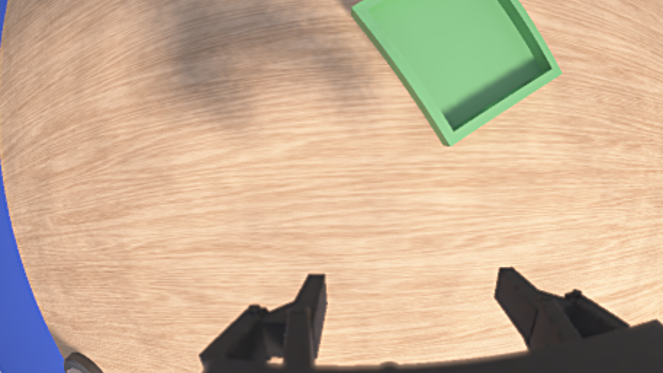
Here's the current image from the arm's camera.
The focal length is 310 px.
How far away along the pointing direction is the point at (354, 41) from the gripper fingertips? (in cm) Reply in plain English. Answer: Along the tool axis, the point at (354, 41) sits beyond the tool tip by 10.7 cm.
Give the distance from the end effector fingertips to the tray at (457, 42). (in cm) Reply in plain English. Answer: The Euclidean distance from the gripper fingertips to the tray at (457, 42) is 17.6 cm.
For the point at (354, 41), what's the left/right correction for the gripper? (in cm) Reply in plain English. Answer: The off-center distance of the point at (354, 41) from the gripper centerline is 2.8 cm to the left.
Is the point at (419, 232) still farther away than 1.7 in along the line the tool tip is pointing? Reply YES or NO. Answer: YES.
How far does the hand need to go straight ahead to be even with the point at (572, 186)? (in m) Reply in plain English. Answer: In the pointing direction, the distance still to close between the jaws and the point at (572, 186) is 0.110 m.
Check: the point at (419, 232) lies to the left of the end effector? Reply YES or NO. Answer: NO.
